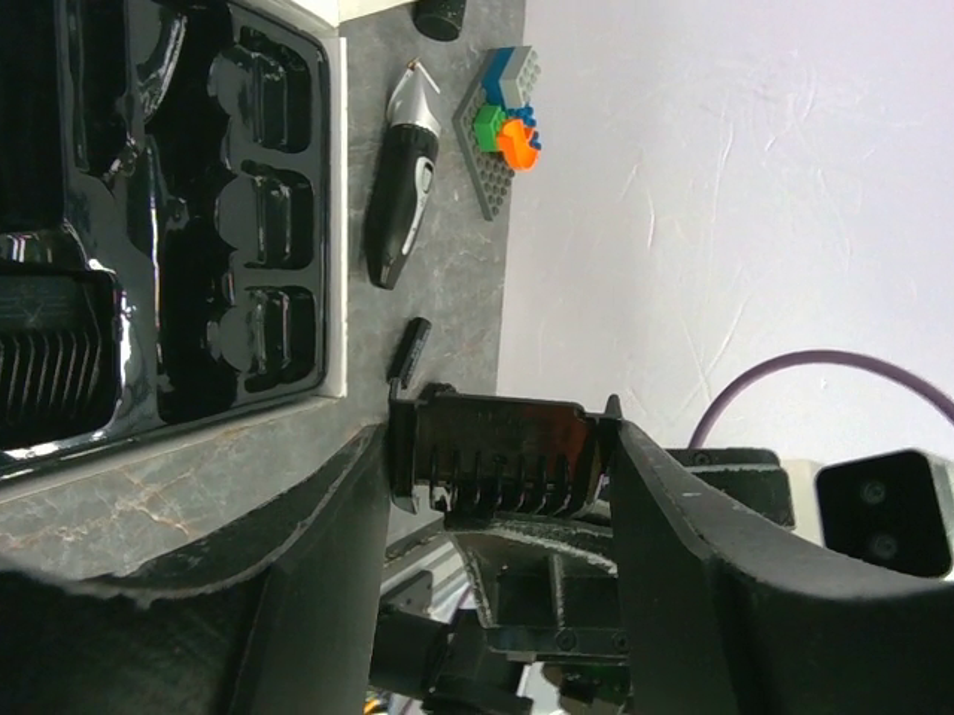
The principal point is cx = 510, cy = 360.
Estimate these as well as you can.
If the camera's axes are x right, y down, z forward, what are the coordinates of the comb attachment relative to the camera, in millimetres?

[-2, 20, 139]

Express the location of the hair clipper relative to the camera as a 3D vector in millimetres, with the axes being x right, y down, z forward.

[-81, -131, 483]

